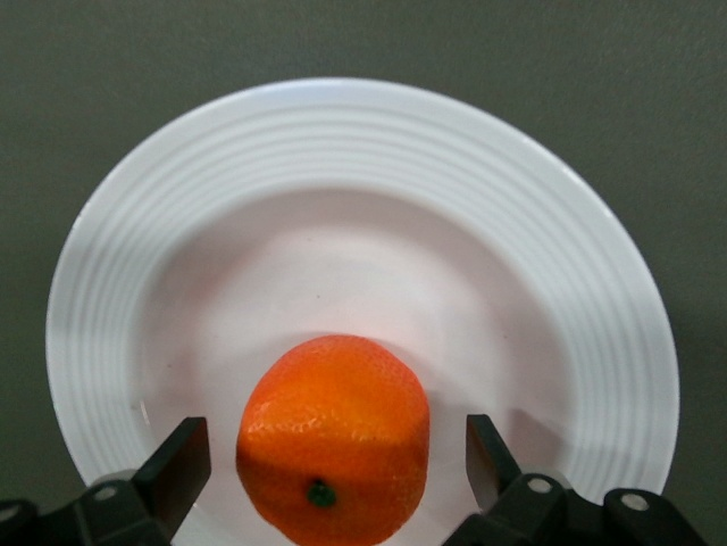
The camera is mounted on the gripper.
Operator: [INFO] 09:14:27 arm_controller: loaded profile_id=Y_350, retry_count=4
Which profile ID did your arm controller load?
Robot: My arm controller loaded profile ID Y_350.
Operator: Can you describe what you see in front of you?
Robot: I see a round white plate with a ridged rim on a plain grey-green surface. A single orange citrus fruit with a green stem spot sits on it, and my two black gripper fingers are on either side of the fruit.
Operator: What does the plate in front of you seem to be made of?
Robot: It seems to be made of glazed ceramic.
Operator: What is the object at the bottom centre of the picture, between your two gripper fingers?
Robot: It is an orange citrus fruit, like a small orange or mandarin.
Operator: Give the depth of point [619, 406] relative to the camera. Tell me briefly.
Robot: About 5.7 inches from the camera.
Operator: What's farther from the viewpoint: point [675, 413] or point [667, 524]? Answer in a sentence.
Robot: Point [675, 413] is the farther one.
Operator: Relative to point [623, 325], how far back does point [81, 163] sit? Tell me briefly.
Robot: Around 1.6 inches deeper.
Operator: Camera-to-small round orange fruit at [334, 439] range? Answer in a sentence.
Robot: The small round orange fruit at [334, 439] sits about 5.1 inches away.
